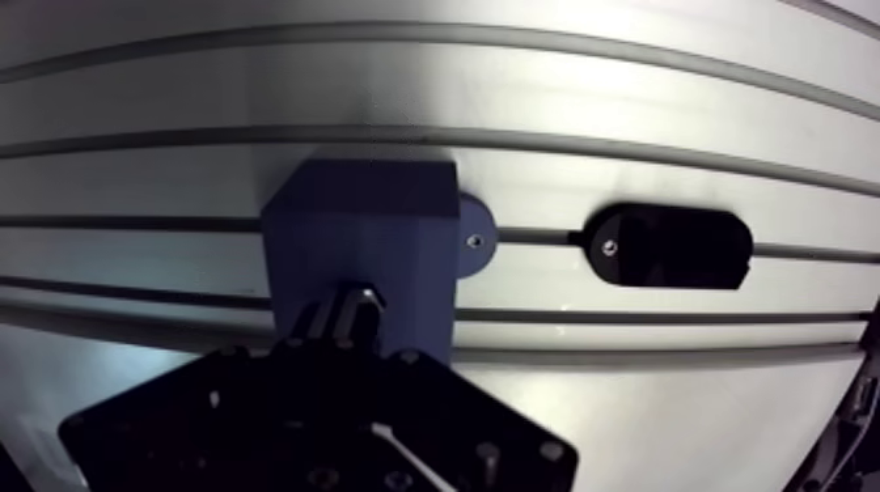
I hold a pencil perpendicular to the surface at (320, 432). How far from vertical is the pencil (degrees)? about 77 degrees
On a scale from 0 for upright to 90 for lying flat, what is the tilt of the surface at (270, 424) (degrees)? about 4 degrees
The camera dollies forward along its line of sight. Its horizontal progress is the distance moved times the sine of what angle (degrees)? about 26 degrees
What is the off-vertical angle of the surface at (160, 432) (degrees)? about 33 degrees
